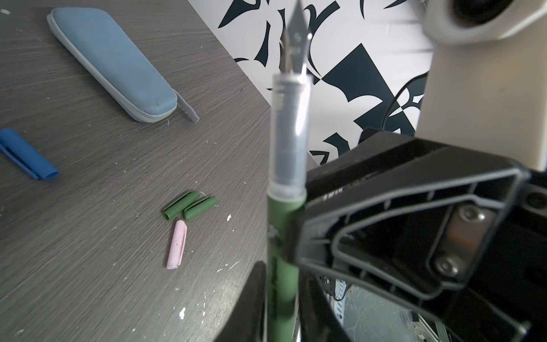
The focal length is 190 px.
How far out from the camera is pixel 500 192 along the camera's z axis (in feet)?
0.20

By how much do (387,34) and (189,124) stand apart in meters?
0.53

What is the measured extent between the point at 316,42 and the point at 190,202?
1.701 feet

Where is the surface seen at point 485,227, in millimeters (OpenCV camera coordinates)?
(71, 21, 66)

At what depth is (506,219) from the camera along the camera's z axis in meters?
0.07

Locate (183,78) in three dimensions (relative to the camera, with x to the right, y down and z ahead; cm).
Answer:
(-20.5, -16.9, 40.3)

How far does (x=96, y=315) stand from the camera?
7.51 inches

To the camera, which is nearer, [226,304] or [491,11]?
[491,11]

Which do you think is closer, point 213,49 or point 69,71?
point 69,71

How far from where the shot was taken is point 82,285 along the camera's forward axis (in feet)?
0.63

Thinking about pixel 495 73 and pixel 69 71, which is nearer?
pixel 495 73

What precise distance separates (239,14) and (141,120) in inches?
18.39

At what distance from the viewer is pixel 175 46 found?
1.397ft

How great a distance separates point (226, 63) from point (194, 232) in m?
0.44

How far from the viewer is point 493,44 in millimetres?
70

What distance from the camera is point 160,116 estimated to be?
0.30 meters

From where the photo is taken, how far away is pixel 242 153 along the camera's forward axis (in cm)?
43.2

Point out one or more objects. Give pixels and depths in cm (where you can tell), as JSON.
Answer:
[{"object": "green pen", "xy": [288, 142]}, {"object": "table", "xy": [88, 236], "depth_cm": 20.9}]
